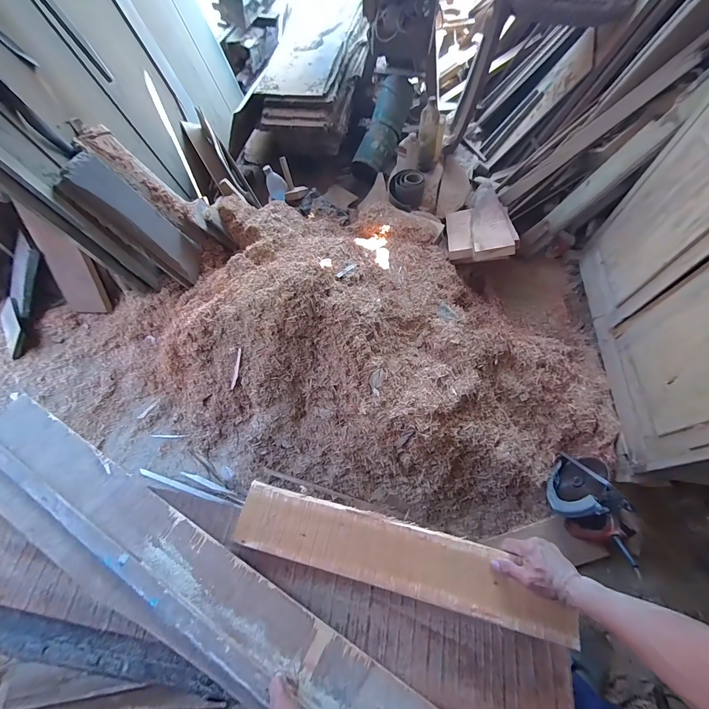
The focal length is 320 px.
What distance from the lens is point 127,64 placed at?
1169 millimetres

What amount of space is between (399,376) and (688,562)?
1.154m

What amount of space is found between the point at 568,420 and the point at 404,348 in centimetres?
63.8

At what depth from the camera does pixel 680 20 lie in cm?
101.5

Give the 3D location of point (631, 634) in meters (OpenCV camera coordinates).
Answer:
(0.355, 0.360, 0.409)

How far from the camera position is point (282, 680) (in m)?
0.520

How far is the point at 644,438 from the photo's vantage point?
3.259ft

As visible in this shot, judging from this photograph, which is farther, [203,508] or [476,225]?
[476,225]

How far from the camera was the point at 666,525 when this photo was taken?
1.093 m

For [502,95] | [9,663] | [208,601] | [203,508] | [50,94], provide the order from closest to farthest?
1. [208,601]
2. [203,508]
3. [50,94]
4. [9,663]
5. [502,95]

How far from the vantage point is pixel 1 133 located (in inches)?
31.27

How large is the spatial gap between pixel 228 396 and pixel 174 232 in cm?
64.2

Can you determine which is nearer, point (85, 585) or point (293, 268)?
point (85, 585)

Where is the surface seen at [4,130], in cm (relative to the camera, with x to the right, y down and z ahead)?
(-87.9, -56.1, 80.0)

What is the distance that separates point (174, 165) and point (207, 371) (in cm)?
94.6

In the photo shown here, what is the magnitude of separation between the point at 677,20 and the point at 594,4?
1.108 ft

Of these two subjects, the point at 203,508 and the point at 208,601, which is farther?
the point at 203,508

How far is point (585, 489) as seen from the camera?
96.1 cm

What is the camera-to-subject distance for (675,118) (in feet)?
3.514

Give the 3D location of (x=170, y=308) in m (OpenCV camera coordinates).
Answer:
(-0.754, -0.189, 1.307)

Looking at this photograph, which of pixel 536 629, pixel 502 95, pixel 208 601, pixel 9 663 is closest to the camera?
pixel 536 629

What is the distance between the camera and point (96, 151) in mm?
985

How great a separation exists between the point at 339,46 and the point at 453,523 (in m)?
2.445
